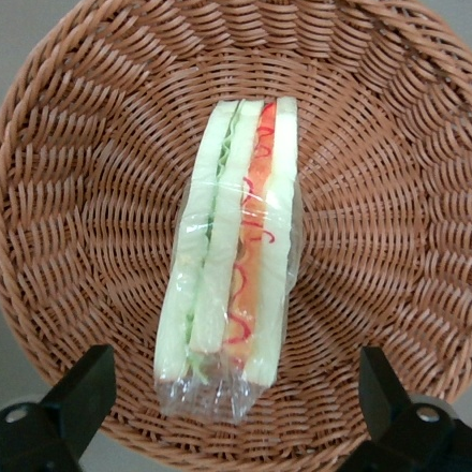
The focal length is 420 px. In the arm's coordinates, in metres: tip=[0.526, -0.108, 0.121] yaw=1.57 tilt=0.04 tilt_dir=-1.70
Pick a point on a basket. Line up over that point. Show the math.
Basket: pixel (54, 173)
Where the gripper would land: (240, 353)
Gap right in the picture: about -0.118 m
Gap up in the picture: about 0.068 m
Picture right, in the arm's axes = (cos(yaw), sin(yaw)) = (cos(1.57), sin(1.57)) = (0.001, 1.000)
Picture up, in the arm's axes = (-sin(yaw), cos(yaw)) = (-1.000, 0.001)
Move = gap right * picture right + gap up * picture up = -0.118 * (0.001, 1.000) + 0.068 * (-1.000, 0.001) = (-0.068, -0.118) m
New position = tip + move = (0.526, -0.108) + (-0.068, -0.118) = (0.458, -0.226) m
Distance to move = sqrt((-0.068)^2 + (-0.118)^2) = 0.136 m
Lined up to begin with (within 0.02 m)? 0.136 >= 0.02, so no
